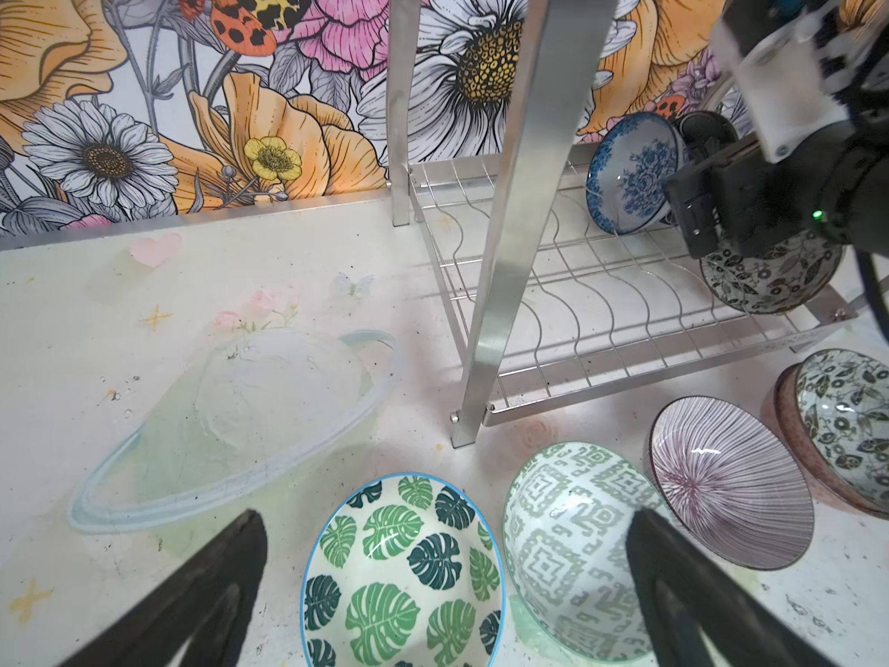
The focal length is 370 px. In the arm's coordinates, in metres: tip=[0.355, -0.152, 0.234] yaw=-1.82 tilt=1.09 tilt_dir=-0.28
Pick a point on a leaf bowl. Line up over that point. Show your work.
Leaf bowl: pixel (405, 598)
Where the gripper would land: (429, 586)
Offset right in the image ≈ -0.017 m
Offset up in the image ≈ -0.006 m
Image right, in the arm's axes = (cos(yaw), sin(yaw)) = (cos(-1.82), sin(-1.82)) = (-0.247, -0.969)
Image up, in the arm's axes = (-sin(yaw), cos(yaw)) = (0.969, -0.247)
Move = offset right × image right + offset up × image up = -0.017 × (-0.247, -0.969) + (-0.006) × (0.969, -0.247) = (-0.002, 0.018) m
New position = tip + move = (0.355, -0.152) + (-0.002, 0.018) = (0.353, -0.134) m
Length of the move = √((-0.002)² + 0.018²) = 0.018 m
Lined up before moving (within 0.02 m)? 0.018 < 0.02, so yes
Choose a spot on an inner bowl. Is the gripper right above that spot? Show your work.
Inner bowl: pixel (727, 476)
Where the gripper would land: (429, 586)
Offset right in the image ≈ 0.245 m
Offset up in the image ≈ 0.067 m
Image right, in the arm's axes = (cos(yaw), sin(yaw)) = (cos(-1.82), sin(-1.82)) = (-0.247, -0.969)
Image up, in the arm's axes = (-sin(yaw), cos(yaw)) = (0.969, -0.247)
Move = offset right × image right + offset up × image up = 0.245 × (-0.247, -0.969) + 0.067 × (0.969, -0.247) = (0.004, -0.254) m
New position = tip + move = (0.355, -0.152) + (0.004, -0.254) = (0.359, -0.406) m
Length of the move = √(0.004² + (-0.254)²) = 0.254 m
Lined up (within 0.02 m)? 0.254 ≥ 0.02, so no
